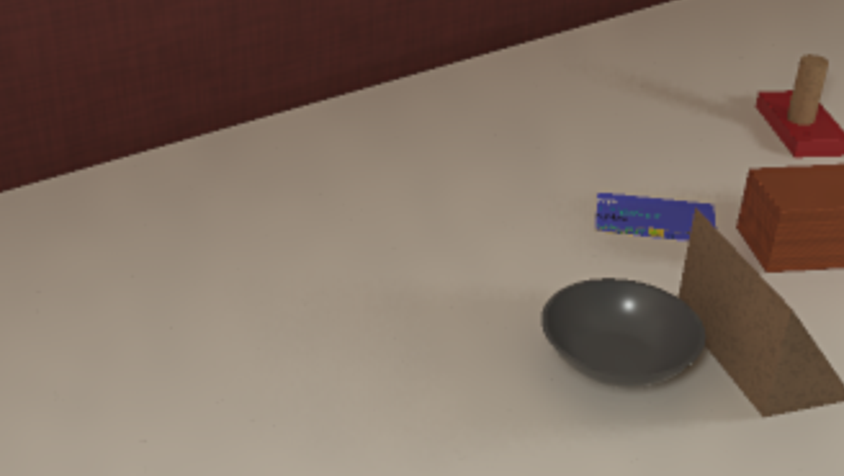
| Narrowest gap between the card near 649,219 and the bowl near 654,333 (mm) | 99mm |
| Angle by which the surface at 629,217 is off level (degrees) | 0 deg |
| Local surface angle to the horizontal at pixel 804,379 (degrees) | 90 deg |
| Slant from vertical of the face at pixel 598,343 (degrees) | 88 deg |
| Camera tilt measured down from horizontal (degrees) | 33 deg |
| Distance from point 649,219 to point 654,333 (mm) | 144mm |
